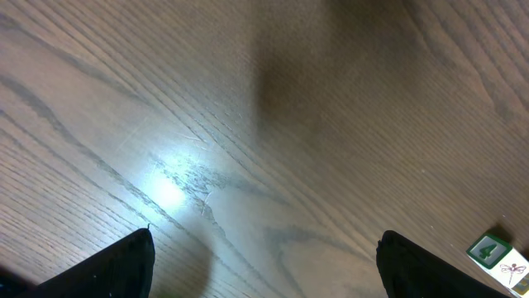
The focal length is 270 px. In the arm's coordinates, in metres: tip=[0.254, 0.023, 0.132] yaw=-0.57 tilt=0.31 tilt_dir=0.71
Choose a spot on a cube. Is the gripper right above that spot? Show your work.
Cube: pixel (498, 259)
Going straight down, the gripper lands at: (250, 162)
Offset right in the image ≈ 0.223 m
Offset up in the image ≈ -0.085 m
Image right, in the arm's axes = (cos(yaw), sin(yaw)) = (cos(-0.57), sin(-0.57)) = (0.842, -0.540)
Image up, in the arm's axes = (-sin(yaw), cos(yaw)) = (0.540, 0.842)
Move = offset right × image right + offset up × image up = 0.223 × (0.842, -0.540) + (-0.085) × (0.540, 0.842) = (0.142, -0.192) m
Goal = tip + move = (0.254, 0.023) + (0.142, -0.192) = (0.396, -0.169) m
Distance to move = √(0.142² + (-0.192)²) = 0.239 m
Lined up (within 0.02 m)? 0.239 ≥ 0.02, so no
